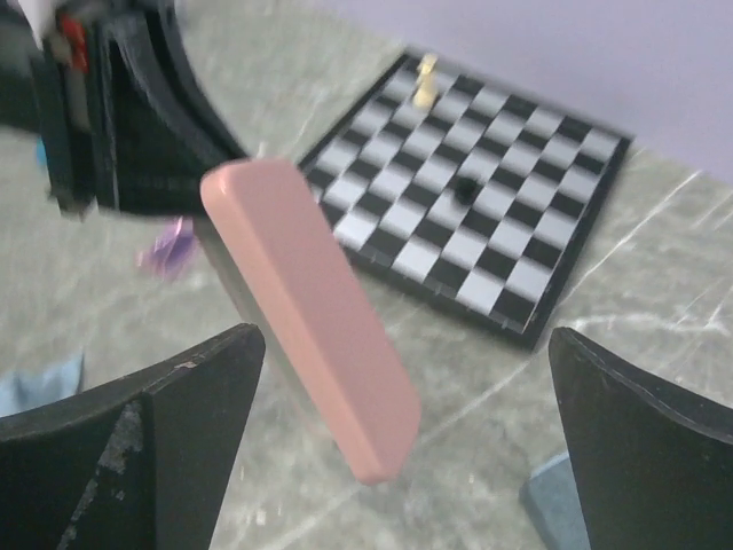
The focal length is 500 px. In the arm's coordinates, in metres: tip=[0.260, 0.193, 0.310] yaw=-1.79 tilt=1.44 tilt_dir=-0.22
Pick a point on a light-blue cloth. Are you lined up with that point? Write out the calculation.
Light-blue cloth: at (22, 392)
Where the gripper would land if lowered vertically: (407, 440)
Error right in the image ≈ -0.319 m
Error up in the image ≈ 0.067 m
Image right, in the arm's axes = (cos(yaw), sin(yaw)) = (cos(-1.79), sin(-1.79)) = (-0.217, -0.976)
Image up, in the arm's axes = (-sin(yaw), cos(yaw)) = (0.976, -0.217)
Move = error right × image right + error up × image up = -0.319 × (-0.217, -0.976) + 0.067 × (0.976, -0.217) = (0.135, 0.297) m
Goal = tip + move = (0.260, 0.193) + (0.135, 0.297) = (0.395, 0.490) m
Length of the move = √(0.135² + 0.297²) = 0.326 m
Lined up (within 0.02 m)? 0.326 ≥ 0.02, so no
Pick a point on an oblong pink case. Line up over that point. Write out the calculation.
Oblong pink case: at (268, 220)
Where the gripper would land if lowered vertically: (407, 440)
Error right in the image ≈ -0.061 m
Error up in the image ≈ 0.072 m
Image right, in the arm's axes = (cos(yaw), sin(yaw)) = (cos(-1.79), sin(-1.79)) = (-0.217, -0.976)
Image up, in the arm's axes = (-sin(yaw), cos(yaw)) = (0.976, -0.217)
Move = error right × image right + error up × image up = -0.061 × (-0.217, -0.976) + 0.072 × (0.976, -0.217) = (0.084, 0.044) m
Goal = tip + move = (0.260, 0.193) + (0.084, 0.044) = (0.344, 0.237) m
Length of the move = √(0.084² + 0.044²) = 0.095 m
Already lined up (within 0.02 m)? 0.095 ≥ 0.02, so no
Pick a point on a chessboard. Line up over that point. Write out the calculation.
Chessboard: at (481, 254)
Where the gripper would land if lowered vertically: (407, 440)
Error right in the image ≈ 0.068 m
Error up in the image ≈ 0.221 m
Image right, in the arm's axes = (cos(yaw), sin(yaw)) = (cos(-1.79), sin(-1.79)) = (-0.217, -0.976)
Image up, in the arm's axes = (-sin(yaw), cos(yaw)) = (0.976, -0.217)
Move = error right × image right + error up × image up = 0.068 × (-0.217, -0.976) + 0.221 × (0.976, -0.217) = (0.201, -0.114) m
Goal = tip + move = (0.260, 0.193) + (0.201, -0.114) = (0.461, 0.079) m
Length of the move = √(0.201² + (-0.114)²) = 0.231 m
Already lined up (within 0.02 m)? 0.231 ≥ 0.02, so no
